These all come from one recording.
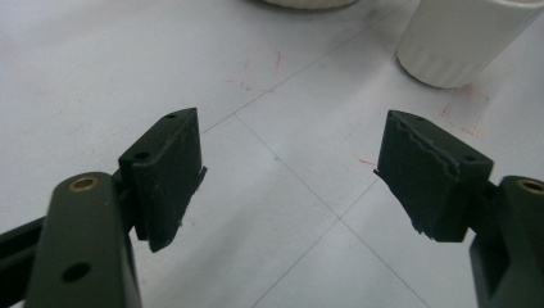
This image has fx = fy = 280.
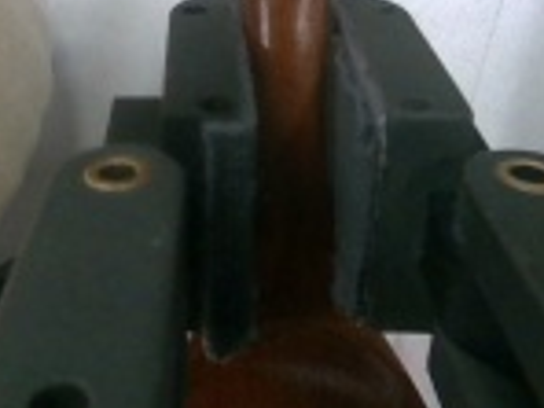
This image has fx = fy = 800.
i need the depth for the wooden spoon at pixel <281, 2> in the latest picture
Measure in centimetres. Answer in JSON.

{"result_cm": 9.4}

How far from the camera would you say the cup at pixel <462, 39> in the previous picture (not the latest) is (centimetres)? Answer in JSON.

{"result_cm": 17.0}

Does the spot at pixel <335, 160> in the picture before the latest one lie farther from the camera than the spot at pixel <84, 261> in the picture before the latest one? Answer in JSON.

{"result": true}

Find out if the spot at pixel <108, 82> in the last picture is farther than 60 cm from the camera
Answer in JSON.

{"result": false}

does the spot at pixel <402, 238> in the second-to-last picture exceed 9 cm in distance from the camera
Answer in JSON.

{"result": true}

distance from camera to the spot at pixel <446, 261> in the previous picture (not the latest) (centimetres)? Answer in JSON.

{"result_cm": 14.7}

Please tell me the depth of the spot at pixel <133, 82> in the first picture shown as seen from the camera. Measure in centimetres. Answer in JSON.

{"result_cm": 18.8}

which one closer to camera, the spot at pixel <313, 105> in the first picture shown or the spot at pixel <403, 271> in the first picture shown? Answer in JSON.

{"result": "spot at pixel <403, 271> in the first picture shown"}

